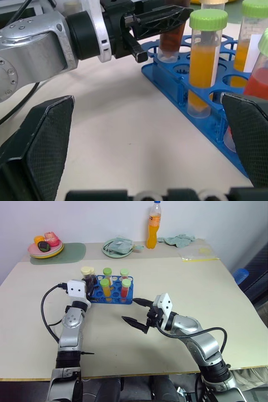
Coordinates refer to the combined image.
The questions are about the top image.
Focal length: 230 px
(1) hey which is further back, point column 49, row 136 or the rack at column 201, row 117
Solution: The rack at column 201, row 117 is further away.
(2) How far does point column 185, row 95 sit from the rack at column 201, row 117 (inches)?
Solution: Straight line: 1.5 in.
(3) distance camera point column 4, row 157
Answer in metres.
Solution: The depth is 0.059 m.
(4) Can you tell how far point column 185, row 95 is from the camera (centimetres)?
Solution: It's about 28.0 cm away.
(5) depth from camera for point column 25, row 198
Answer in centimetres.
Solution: Maybe 6.4 cm.
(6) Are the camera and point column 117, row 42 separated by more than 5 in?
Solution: Yep
